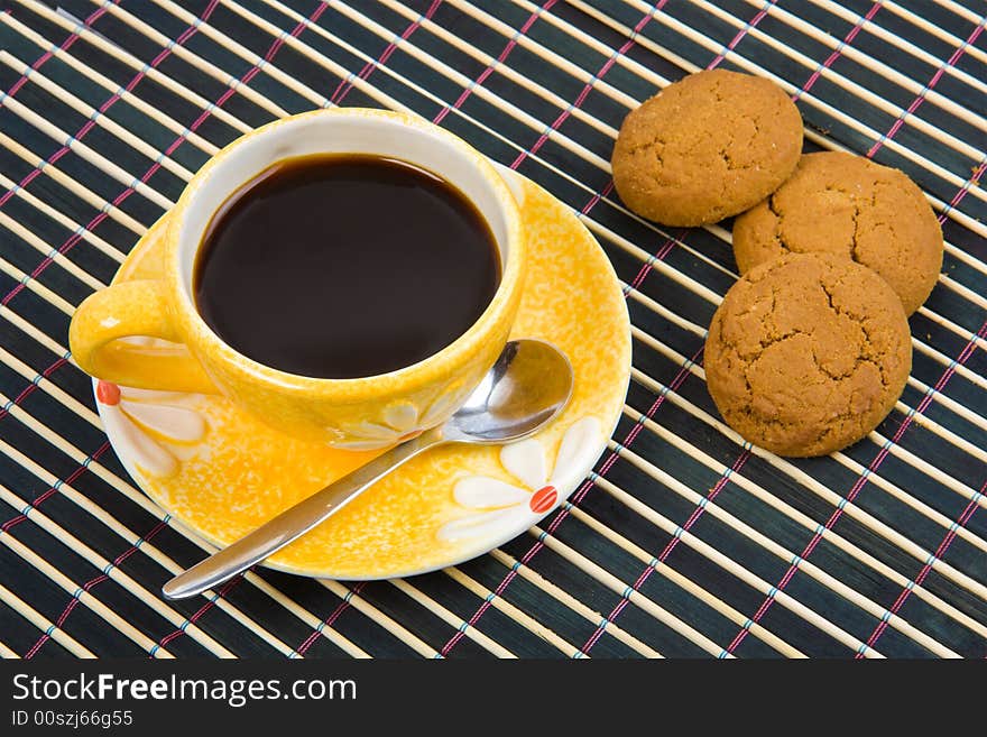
Am I right that the yellow saucer is wider than 10cm? Answer in JSON.
Answer: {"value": true}
Width of the yellow coffee cup please. [cm] Answer in JSON.
Answer: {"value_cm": 8}
Real size comparison: the yellow coffee cup versus the spoon handle at (x=294, y=521). Which is bigger? Answer in JSON.
Answer: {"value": "yellow coffee cup"}
